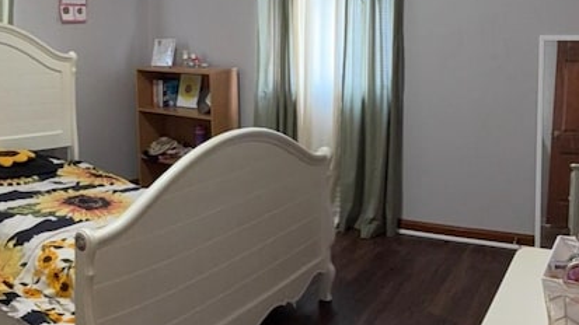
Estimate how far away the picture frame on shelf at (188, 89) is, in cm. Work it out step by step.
Edge pixels: (191, 74), (186, 108)
True size ≈ 25.3 cm
Size in the image = sqrt((191 - 186)^2 + (108 - 74)^2) = 34 px
Focal length ≈ 740 px
Depth = focal length * true size / size in the image = 740 * 25.3 / 34 = 550.6 cm
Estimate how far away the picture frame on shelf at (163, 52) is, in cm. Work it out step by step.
Edge pixels: (163, 38), (163, 67)
True size ≈ 22.3 cm
Size in the image = 67 - 38 = 29 px
Depth = focal length * true size / size in the image = 740 * 22.3 / 29 = 569.0 cm
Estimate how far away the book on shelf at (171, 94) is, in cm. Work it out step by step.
Edge pixels: (170, 78), (170, 107)
True size ≈ 22.1 cm
Size in the image = 107 - 78 = 29 px
Depth = focal length * true size / size in the image = 740 * 22.1 / 29 = 563.9 cm
